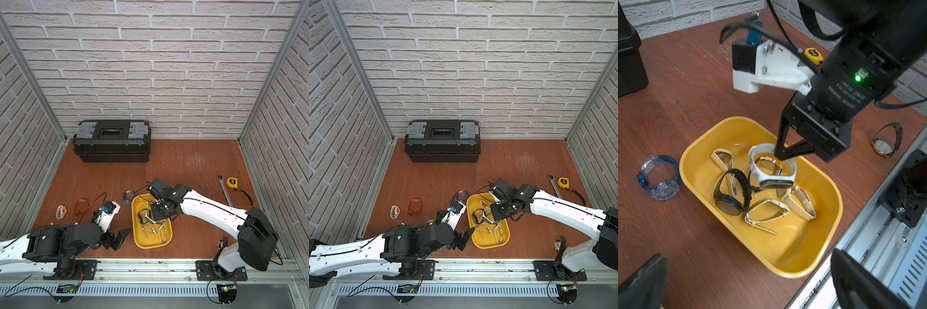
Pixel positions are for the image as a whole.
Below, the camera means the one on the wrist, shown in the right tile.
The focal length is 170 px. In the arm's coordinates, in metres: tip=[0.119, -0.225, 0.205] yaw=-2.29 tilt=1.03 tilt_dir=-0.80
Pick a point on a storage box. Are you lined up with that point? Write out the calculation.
Storage box: pixel (775, 270)
Going straight down, the gripper lands at: (734, 266)
Offset right in the image: about 0.047 m
Offset up in the image: about -0.005 m
Image right, in the arm's axes = (cos(yaw), sin(yaw)) = (cos(-2.29), sin(-2.29)) = (-0.659, -0.752)
Image up, in the arm's axes = (-sin(yaw), cos(yaw)) = (0.752, -0.659)
Move = offset right * image right + offset up * image up = 0.047 * (-0.659, -0.752) + (-0.005) * (0.752, -0.659) = (-0.035, -0.032) m
New position = tip + move = (0.119, -0.225) + (-0.035, -0.032) = (0.084, -0.257) m
Length of the move = sqrt((-0.035)^2 + (-0.032)^2) = 0.047 m
Lined up (within 0.02 m)? 0.047 >= 0.02, so no
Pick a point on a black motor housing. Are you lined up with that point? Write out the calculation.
Black motor housing: pixel (847, 98)
Going straight down, the gripper lands at: (734, 266)
Offset right in the image: about 0.091 m
Offset up in the image: about 0.124 m
Image right, in the arm's axes = (cos(yaw), sin(yaw)) = (cos(-2.29), sin(-2.29)) = (-0.659, -0.752)
Image up, in the arm's axes = (-sin(yaw), cos(yaw)) = (0.752, -0.659)
Move = offset right * image right + offset up * image up = 0.091 * (-0.659, -0.752) + 0.124 * (0.752, -0.659) = (0.033, -0.150) m
New position = tip + move = (0.119, -0.225) + (0.033, -0.150) = (0.152, -0.375) m
Length of the move = sqrt(0.033^2 + (-0.150)^2) = 0.154 m
Lined up (within 0.02 m)? 0.154 >= 0.02, so no
